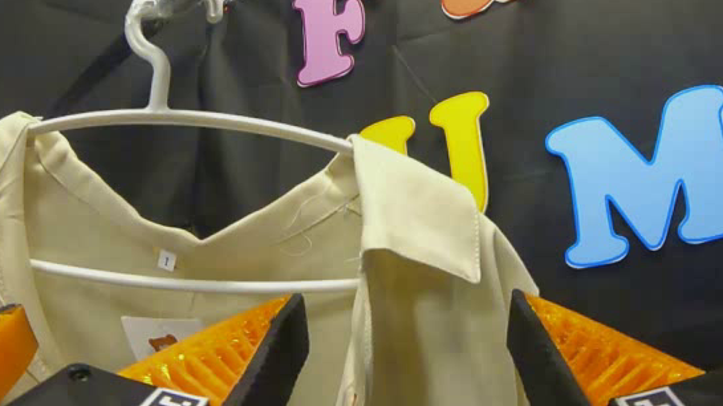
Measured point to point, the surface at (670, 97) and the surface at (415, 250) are 66.6 cm apart.
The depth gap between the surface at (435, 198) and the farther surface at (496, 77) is 56.3 cm.
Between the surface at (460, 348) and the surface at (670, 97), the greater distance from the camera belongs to the surface at (670, 97).
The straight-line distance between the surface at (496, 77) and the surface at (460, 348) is 69.7 cm.
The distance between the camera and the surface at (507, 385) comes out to 20.2 cm.
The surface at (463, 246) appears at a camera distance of 18.6 cm.
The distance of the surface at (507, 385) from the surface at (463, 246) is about 9.9 cm.
